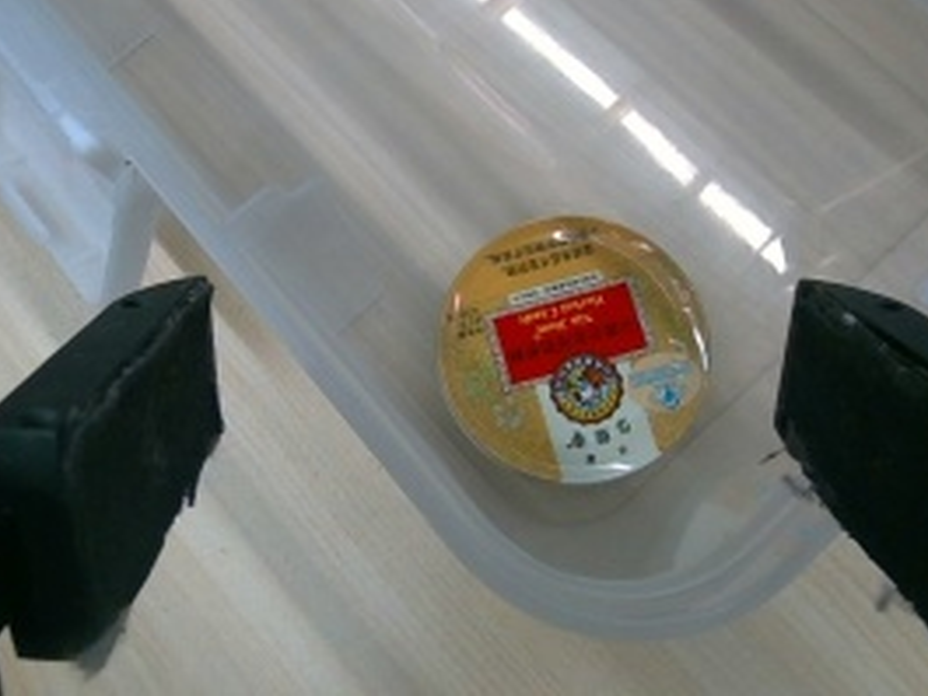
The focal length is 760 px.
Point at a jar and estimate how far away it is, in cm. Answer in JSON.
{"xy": [569, 348], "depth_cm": 19.3}
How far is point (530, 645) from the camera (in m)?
0.20
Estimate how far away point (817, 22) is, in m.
0.24
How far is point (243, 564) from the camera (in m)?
0.21
